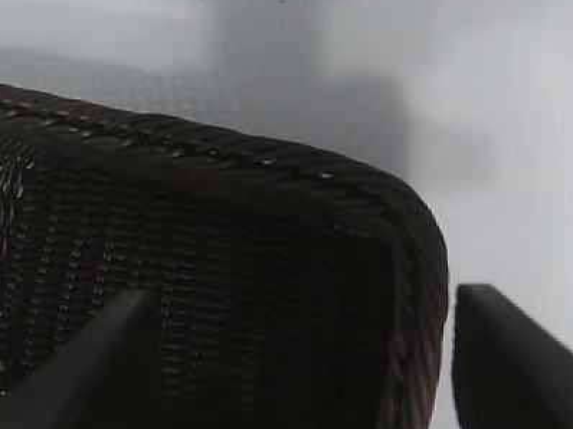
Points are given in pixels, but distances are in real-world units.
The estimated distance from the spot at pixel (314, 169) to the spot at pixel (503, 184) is 12 centimetres.
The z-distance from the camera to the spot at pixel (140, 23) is 39 centimetres.
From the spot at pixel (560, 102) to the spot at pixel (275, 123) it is 13 centimetres.
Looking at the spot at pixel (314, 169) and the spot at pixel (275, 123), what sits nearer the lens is the spot at pixel (314, 169).
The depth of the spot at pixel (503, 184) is 32 centimetres.
